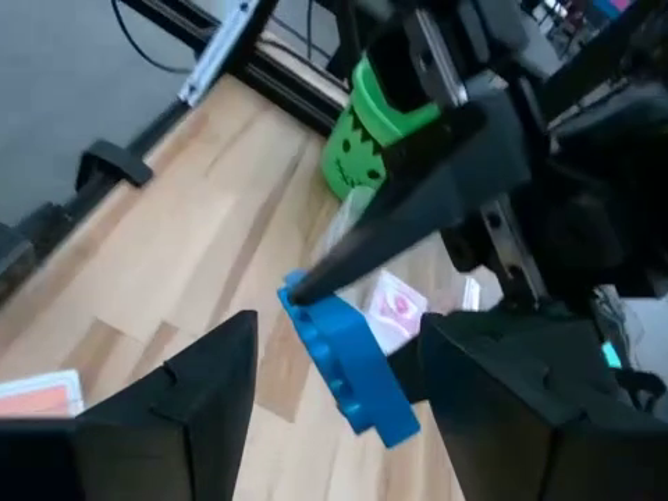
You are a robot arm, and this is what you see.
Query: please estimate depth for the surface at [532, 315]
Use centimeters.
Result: 16.0 cm
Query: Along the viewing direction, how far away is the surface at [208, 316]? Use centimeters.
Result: 38.4 cm
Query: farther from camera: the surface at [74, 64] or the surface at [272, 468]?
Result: the surface at [74, 64]
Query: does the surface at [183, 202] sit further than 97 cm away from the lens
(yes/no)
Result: no
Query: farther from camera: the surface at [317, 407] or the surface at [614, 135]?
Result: the surface at [317, 407]
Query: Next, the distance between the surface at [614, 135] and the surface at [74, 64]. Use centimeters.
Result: 180.2 cm
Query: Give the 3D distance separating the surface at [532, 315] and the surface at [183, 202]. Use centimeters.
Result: 36.3 cm
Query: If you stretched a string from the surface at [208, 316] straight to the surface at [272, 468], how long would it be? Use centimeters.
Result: 13.3 cm
